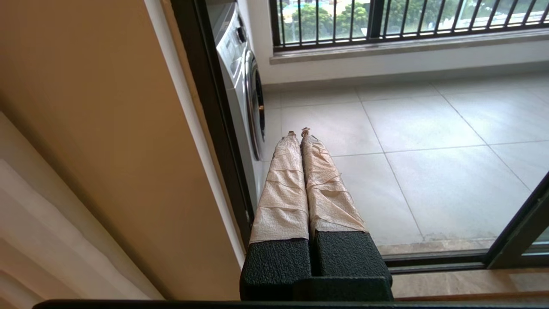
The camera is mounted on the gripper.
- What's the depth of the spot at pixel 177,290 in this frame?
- approx. 0.62 m
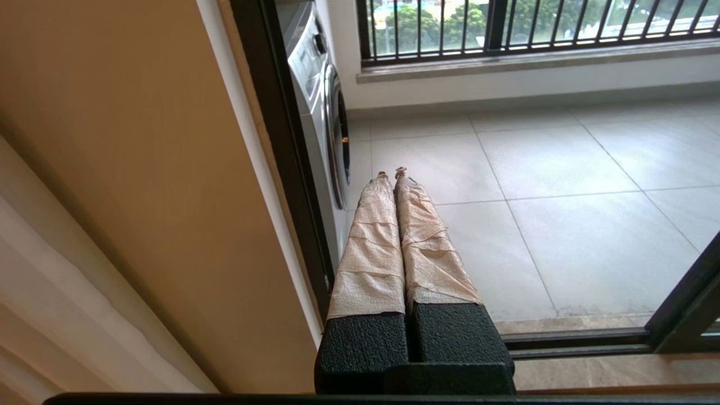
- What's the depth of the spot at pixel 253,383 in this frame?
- approx. 0.65 m
